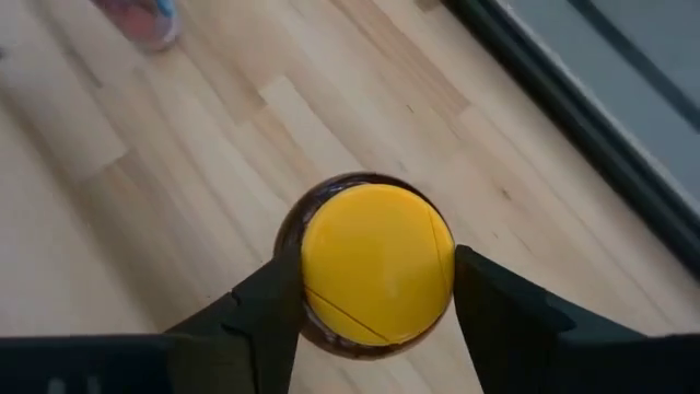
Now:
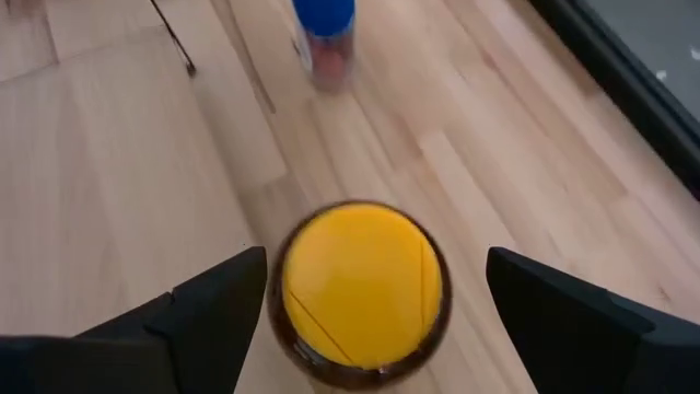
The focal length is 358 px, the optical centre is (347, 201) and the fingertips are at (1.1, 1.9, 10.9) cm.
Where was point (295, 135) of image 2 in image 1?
[129, 107]
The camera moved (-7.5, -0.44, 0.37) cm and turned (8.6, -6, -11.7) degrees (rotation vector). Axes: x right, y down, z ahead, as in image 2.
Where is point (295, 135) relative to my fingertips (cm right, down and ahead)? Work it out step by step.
Match in image 1: (129, 107)
Lens distortion: small
Without the rotation = (129, 107) rotated by (-8.6, 6, 11.7) degrees = (199, 131)
Shift in x = 199 - 295 = -96 px
Pixels from centre = 199 - 347 = -148 px
Depth = (focal length * move right - pixels from centre * move ahead) / shift = (358 * (-7.5) - (-148) * 0.37) / (-96) = (-2685 - (-54.76)) / (-96) = -2630.24 / (-96) = 27.4 cm
Right of the camera = (x - centre x) * depth / focal length = (295 - 347) * 27.4 / 358 = -4.0 cm
Down from the camera = (y - centre y) * depth / focal length = (135 - 201) * 27.4 / 358 = -5.1 cm
Offset = (right, down, depth) - fingertips = (-4.0, -5.1, 27.4) - (1.1, 1.9, 10.9) = (-5.1, -7.0, 16.5) cm
Would the fingertips close on that exact spot? no
